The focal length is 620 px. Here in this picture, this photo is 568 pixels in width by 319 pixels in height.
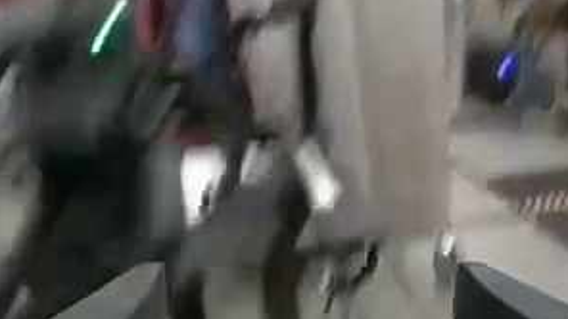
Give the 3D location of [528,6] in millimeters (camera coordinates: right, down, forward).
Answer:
(1956, -1220, 5159)

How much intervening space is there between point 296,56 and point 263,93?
652 mm

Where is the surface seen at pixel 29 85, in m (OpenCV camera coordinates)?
(-0.128, -0.037, 0.308)

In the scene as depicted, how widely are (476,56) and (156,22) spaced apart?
3883mm

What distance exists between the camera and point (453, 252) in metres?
2.90

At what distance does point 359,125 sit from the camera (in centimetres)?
244.4

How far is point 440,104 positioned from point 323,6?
64.2 cm

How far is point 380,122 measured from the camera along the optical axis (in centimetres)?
250.8

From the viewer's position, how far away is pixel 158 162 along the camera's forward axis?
0.30m

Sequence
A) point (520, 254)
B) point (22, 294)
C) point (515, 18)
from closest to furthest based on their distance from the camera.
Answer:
point (22, 294), point (520, 254), point (515, 18)

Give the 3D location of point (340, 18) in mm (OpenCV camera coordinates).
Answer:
(203, -514, 2320)

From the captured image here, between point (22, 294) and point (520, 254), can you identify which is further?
point (520, 254)

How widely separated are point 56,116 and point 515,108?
529.0 centimetres

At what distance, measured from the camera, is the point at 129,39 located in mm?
326

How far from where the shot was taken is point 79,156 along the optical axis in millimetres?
285

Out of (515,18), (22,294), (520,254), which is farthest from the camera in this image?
(515,18)

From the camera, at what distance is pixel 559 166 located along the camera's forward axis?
405.1 centimetres

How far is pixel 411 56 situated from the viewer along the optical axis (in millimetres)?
2454

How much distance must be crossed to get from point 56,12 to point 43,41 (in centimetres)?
1.7

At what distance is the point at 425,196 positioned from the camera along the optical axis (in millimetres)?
2665

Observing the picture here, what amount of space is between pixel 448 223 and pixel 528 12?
10.076ft

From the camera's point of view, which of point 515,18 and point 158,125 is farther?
point 515,18
